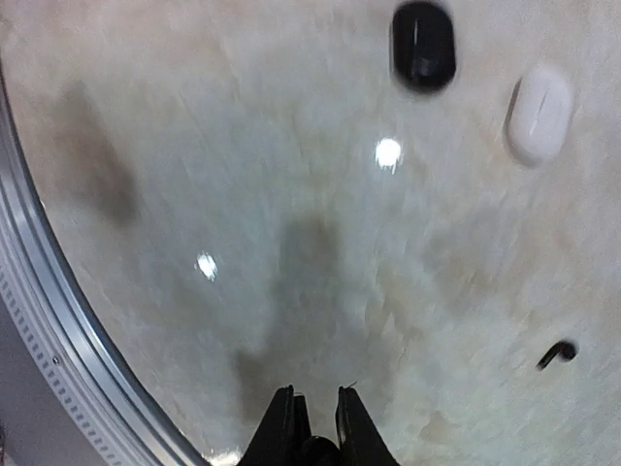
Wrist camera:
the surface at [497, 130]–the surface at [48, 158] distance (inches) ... 14.5
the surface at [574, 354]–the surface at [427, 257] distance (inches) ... 6.2
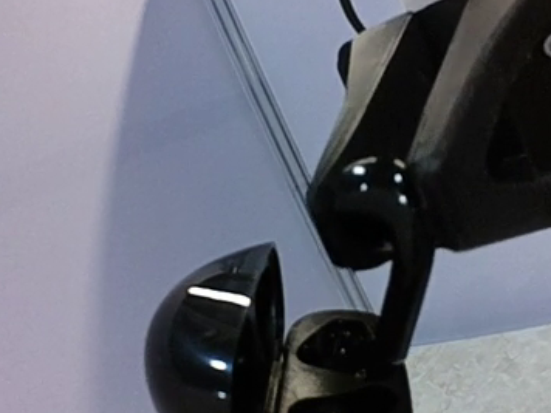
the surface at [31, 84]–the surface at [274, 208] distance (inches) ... 17.6
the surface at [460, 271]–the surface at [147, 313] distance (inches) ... 19.5
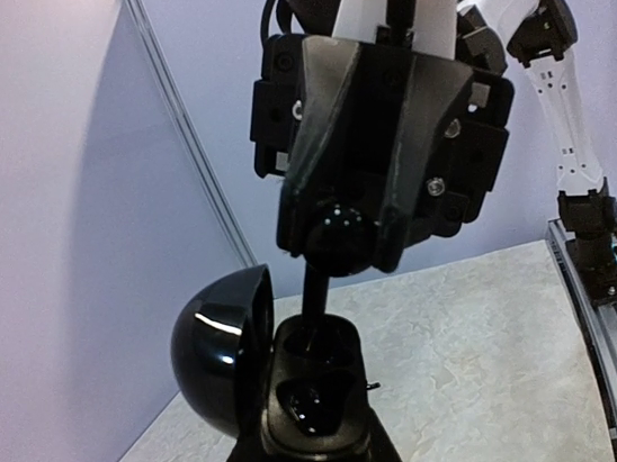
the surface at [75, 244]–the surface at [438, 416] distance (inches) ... 25.2
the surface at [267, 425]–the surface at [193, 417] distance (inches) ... 24.8
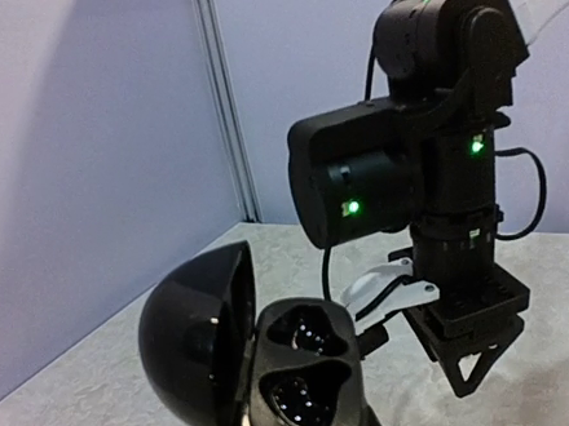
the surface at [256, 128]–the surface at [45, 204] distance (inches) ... 18.8
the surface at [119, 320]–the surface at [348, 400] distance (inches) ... 26.1
